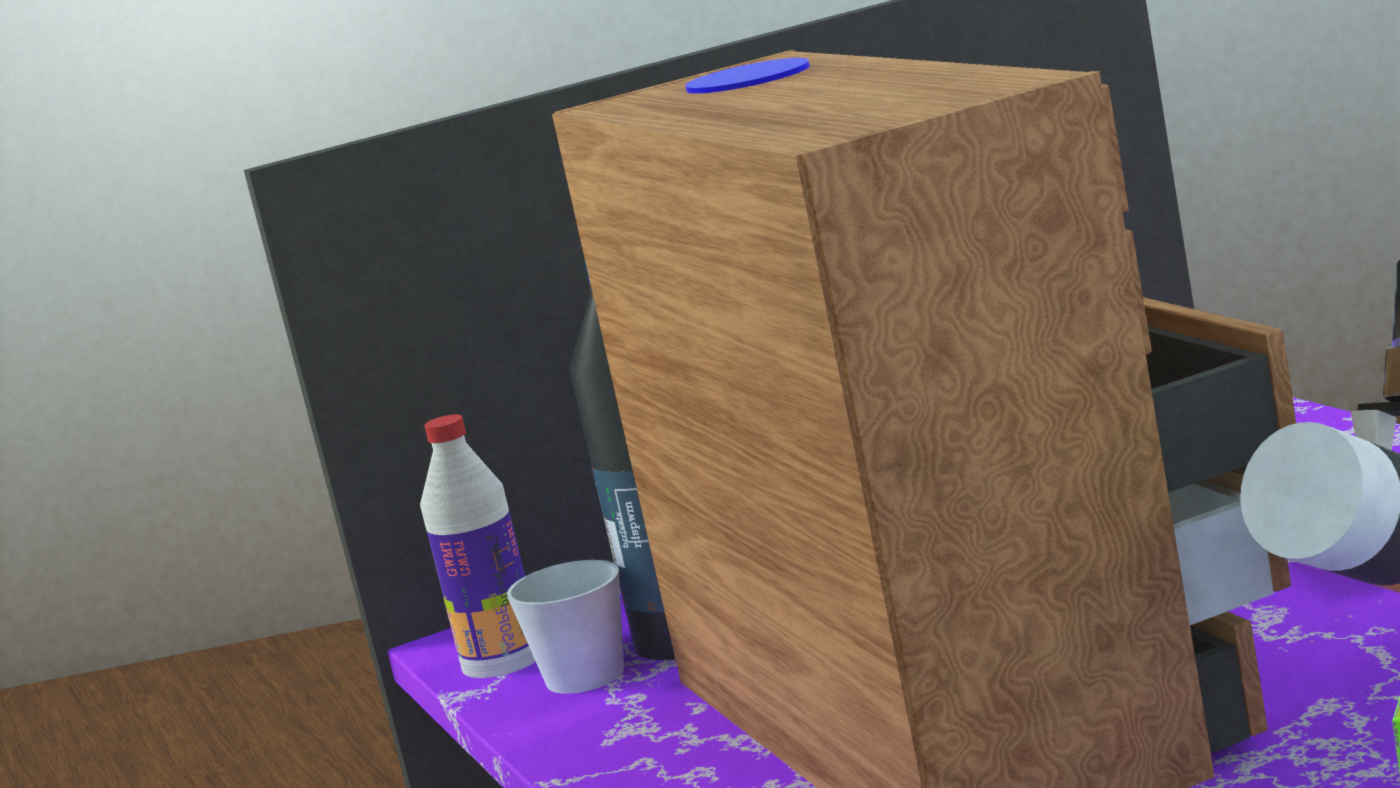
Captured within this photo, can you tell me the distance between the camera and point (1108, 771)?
1.36m

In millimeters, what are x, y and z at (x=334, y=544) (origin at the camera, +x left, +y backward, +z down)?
(755, -4720, 311)

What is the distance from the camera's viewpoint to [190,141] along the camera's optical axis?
4503 mm

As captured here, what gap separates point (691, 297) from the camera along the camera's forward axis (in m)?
1.44

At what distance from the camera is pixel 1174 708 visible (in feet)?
4.48

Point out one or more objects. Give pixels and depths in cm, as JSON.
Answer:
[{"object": "bottle", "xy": [473, 553], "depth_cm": 177.5}, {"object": "coaster", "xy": [747, 75], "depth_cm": 154.8}]

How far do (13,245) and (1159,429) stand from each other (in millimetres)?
3621

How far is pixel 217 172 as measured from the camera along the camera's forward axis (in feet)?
14.83

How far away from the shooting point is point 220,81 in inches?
176.06

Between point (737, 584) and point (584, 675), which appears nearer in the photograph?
point (737, 584)

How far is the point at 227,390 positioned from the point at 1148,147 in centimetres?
286.3

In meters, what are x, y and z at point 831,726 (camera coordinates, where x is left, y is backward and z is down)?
(-0.082, -1.427, 0.208)

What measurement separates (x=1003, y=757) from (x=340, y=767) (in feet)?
9.30

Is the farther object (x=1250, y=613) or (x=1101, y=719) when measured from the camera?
(x=1250, y=613)

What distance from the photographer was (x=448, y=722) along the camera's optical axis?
177.2 centimetres

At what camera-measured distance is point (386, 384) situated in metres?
1.88

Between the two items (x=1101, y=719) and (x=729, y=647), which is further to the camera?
(x=729, y=647)

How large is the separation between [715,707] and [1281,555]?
0.52m
